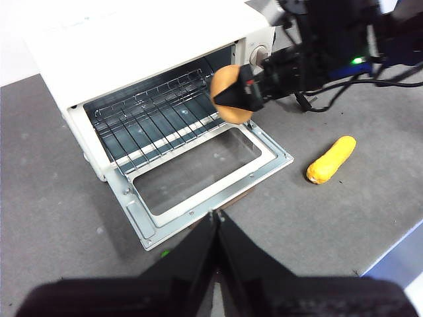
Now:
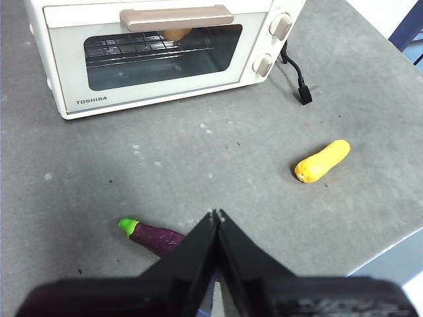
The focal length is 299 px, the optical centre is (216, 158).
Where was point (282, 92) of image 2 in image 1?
[283, 106]
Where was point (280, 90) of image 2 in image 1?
[281, 104]
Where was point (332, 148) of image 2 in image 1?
[337, 147]
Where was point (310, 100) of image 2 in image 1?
[310, 107]
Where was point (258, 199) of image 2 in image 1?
[277, 209]
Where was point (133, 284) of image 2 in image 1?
on the gripper
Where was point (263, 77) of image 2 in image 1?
hidden
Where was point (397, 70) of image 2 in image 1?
hidden
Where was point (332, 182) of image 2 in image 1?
[346, 177]
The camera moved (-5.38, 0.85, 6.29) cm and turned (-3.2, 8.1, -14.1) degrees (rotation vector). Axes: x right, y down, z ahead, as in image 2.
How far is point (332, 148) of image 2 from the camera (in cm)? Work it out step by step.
In image 1: (337, 147)
Lens distortion: small
Corrected for the turn = (337, 147) rotated by (3.2, -8.1, 14.1) degrees = (292, 155)
Disparity in x = 292 - 332 = -40 px
Pixels from centre = 292 - 216 = 76 px
Depth = (focal length * move right - pixels from centre * move ahead) / disparity = (299 * (-5.38) - 76 * 6.29) / (-40) = (-1608.62 - 478.04) / (-40) = -2086.66 / (-40) = 52.2 cm
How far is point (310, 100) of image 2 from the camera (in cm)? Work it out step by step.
In image 1: (310, 107)
Lens distortion: small
Corrected for the turn = (310, 107) rotated by (3.2, -8.1, 14.1) degrees = (277, 111)
Disparity in x = 277 - 310 = -33 px
Pixels from centre = 277 - 216 = 61 px
Depth = (focal length * move right - pixels from centre * move ahead) / disparity = (299 * (-5.38) - 61 * 6.29) / (-33) = (-1608.62 - 383.69) / (-33) = -1992.31 / (-33) = 60.4 cm
